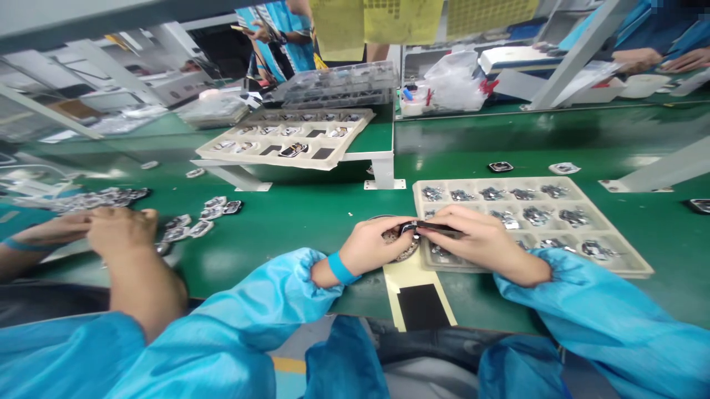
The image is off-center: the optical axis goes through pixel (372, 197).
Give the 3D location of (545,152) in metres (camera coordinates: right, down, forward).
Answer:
(0.773, -0.268, 0.770)

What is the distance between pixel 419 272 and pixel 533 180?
0.332m

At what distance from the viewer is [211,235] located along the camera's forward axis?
393 mm

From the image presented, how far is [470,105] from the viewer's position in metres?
0.592

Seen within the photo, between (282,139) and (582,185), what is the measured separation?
1358 mm

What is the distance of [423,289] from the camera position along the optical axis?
0.266m

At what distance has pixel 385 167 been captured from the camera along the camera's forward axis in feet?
1.094

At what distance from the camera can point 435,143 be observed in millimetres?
751

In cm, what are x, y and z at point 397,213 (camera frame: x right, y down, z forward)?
(5.5, 4.6, 39.2)

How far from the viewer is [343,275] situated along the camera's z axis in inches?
9.22

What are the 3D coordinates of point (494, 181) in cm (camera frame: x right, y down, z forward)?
(25.4, -4.6, 36.1)

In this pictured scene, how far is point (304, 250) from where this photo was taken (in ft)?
0.888

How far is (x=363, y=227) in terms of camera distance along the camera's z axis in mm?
245

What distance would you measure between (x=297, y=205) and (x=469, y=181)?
40.0 centimetres

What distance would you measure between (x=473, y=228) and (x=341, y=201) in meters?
0.291

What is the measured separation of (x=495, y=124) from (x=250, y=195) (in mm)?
902

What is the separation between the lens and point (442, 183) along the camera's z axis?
1.232 ft
